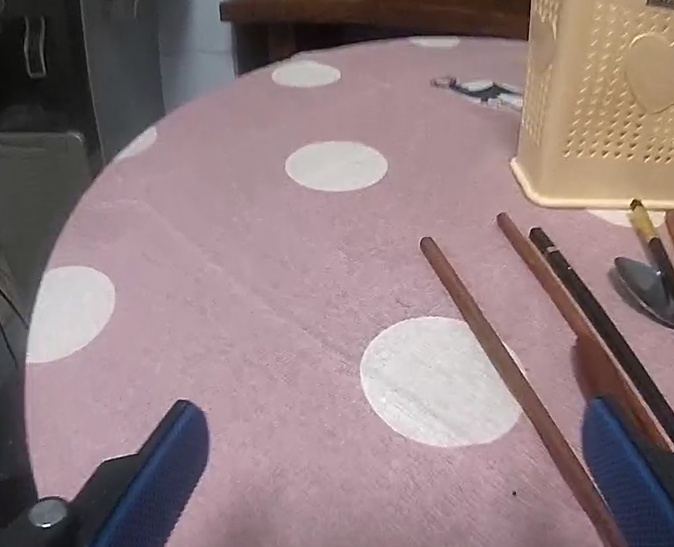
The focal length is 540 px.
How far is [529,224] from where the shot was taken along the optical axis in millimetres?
296

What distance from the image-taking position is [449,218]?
0.985 feet

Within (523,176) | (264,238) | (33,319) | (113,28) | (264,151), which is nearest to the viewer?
(33,319)

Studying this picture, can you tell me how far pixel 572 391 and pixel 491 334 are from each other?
0.142 feet

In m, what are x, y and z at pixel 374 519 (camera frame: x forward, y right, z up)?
(0.165, 0.011, -0.082)

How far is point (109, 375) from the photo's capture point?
0.214 meters

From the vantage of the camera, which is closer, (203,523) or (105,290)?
(203,523)

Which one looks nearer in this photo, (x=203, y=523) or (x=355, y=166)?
(x=203, y=523)

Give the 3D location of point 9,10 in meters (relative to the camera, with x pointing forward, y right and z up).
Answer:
(0.668, -0.544, 0.412)

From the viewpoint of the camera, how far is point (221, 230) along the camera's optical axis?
295 mm

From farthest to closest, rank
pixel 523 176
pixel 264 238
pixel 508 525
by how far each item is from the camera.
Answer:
pixel 523 176 → pixel 264 238 → pixel 508 525

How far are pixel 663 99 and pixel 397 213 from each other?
0.174 metres

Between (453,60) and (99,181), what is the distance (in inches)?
15.40

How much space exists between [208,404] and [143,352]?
0.044 m

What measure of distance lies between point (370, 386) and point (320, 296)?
59 millimetres

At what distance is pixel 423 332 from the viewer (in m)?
0.232

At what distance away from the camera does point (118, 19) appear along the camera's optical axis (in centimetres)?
74.9

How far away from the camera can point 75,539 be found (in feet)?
0.227

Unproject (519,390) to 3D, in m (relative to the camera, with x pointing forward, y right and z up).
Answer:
(0.200, 0.072, -0.047)

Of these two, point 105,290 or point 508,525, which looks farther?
point 105,290

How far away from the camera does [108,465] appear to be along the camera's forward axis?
0.285 ft

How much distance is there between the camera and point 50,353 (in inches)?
8.78

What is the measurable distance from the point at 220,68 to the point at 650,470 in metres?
1.037
